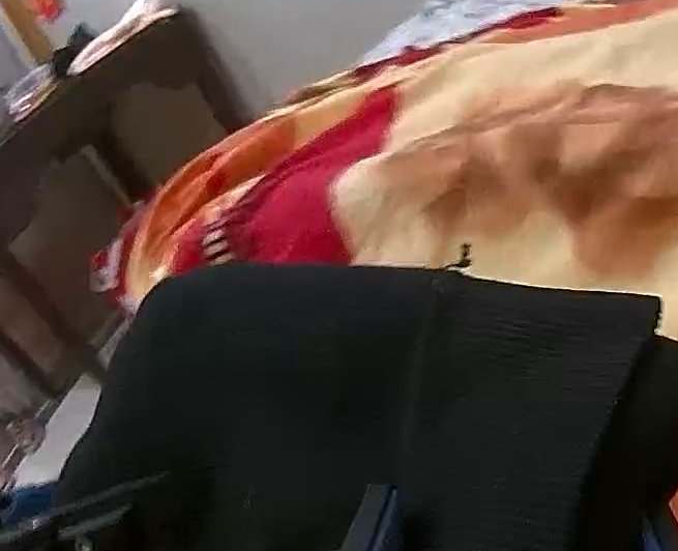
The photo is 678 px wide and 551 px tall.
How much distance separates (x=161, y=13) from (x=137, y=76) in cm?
20.1

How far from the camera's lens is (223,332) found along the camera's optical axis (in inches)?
7.08

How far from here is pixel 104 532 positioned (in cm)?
15.2

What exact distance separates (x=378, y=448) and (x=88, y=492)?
116 mm

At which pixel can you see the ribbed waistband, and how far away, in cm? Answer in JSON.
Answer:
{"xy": [508, 435], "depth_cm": 11.1}

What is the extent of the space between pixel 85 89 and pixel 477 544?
5.610 ft

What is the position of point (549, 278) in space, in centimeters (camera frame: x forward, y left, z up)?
(26.1, -8.9, -0.1)

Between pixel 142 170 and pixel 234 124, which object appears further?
pixel 142 170

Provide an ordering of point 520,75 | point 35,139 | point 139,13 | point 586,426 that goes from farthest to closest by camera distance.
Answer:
point 139,13 → point 35,139 → point 520,75 → point 586,426

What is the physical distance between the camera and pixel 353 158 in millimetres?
419

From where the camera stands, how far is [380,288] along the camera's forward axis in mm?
150

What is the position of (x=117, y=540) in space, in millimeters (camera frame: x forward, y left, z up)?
(155, 63, -68)

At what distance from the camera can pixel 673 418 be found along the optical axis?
0.097 metres

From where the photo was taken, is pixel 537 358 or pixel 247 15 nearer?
pixel 537 358

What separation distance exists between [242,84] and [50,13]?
97.5 cm

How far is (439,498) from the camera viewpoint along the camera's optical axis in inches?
4.45

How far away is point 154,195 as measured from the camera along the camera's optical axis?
2.042 meters

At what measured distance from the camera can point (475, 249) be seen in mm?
297
